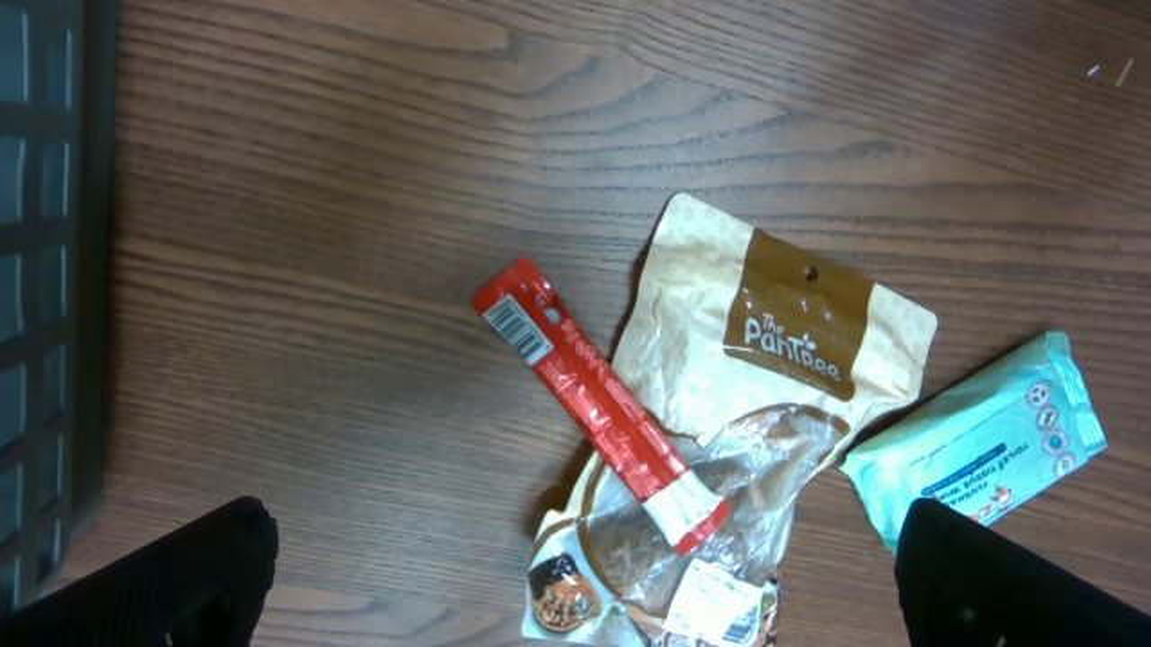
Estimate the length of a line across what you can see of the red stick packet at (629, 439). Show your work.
True span ≈ 15.7 cm
Endpoints: (497, 277), (708, 537)
Span in the image = √((708 − 497)² + (537 − 277)²) = 335 px
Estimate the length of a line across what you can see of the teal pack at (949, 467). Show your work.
True span ≈ 12.8 cm
Endpoints: (869, 514), (1086, 389)
Span in the image = √((1086 − 869)² + (514 − 389)²) = 250 px
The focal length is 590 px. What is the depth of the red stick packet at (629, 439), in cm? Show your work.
Depth = focal length × true span / span in the image = 590 × 15.7 / 335 = 27.7 cm
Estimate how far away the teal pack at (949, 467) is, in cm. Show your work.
Depth = focal length × true span / span in the image = 590 × 12.8 / 250 = 30.2 cm
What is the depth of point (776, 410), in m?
0.272
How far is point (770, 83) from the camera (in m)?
0.261
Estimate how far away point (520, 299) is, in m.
0.264
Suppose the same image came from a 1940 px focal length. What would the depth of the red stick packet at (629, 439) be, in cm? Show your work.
Depth = focal length × true span / span in the image = 1940 × 15.7 / 335 = 90.9 cm
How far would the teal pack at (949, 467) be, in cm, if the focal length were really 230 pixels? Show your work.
Depth = focal length × true span / span in the image = 230 × 12.8 / 250 = 11.8 cm
